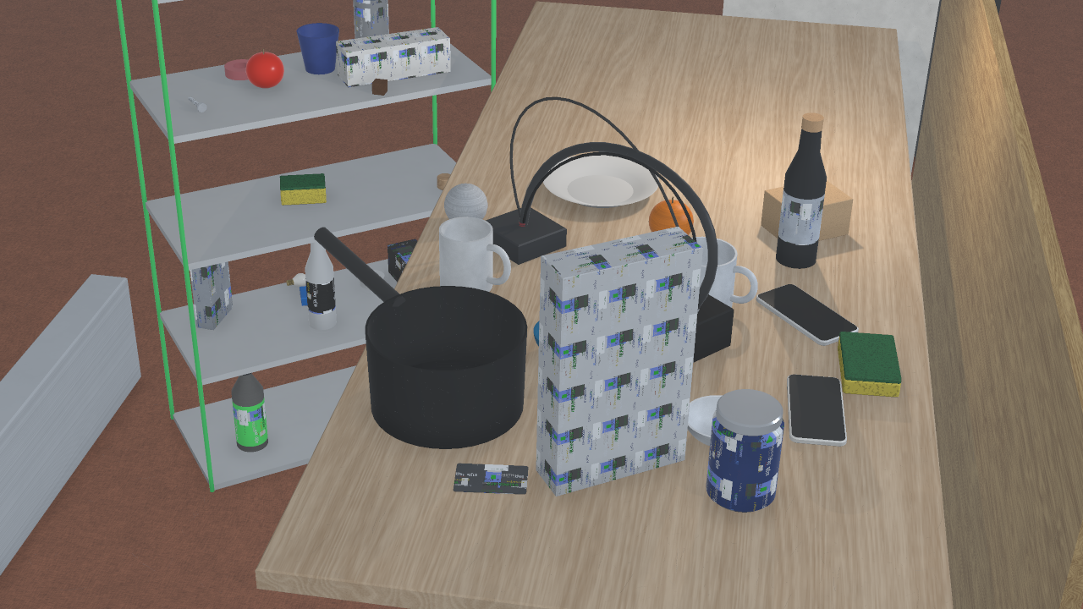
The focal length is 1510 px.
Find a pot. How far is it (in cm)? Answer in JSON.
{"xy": [440, 344], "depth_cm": 198.7}
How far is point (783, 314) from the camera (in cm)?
211.0
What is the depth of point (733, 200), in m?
2.421
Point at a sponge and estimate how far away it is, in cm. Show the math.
Pixel: (869, 364)
Edges: (839, 362), (899, 366)
Apparent size = sqrt((899 - 839)**2 + (366 - 362)**2) = 60 px
Real size ~ 7.7 cm
Distance from the camera = focal length * real size / apparent size = 1510 * 7.7 / 60 = 193.8 cm
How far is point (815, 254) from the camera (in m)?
2.238
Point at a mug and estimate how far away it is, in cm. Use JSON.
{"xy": [470, 254], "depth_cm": 210.8}
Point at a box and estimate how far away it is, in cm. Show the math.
Pixel: (616, 358)
Edges: (538, 359), (692, 363)
Apparent size = sqrt((692 - 538)**2 + (363 - 359)**2) = 154 px
Real size ~ 18.4 cm
Distance from the camera = focal length * real size / apparent size = 1510 * 18.4 / 154 = 180.4 cm
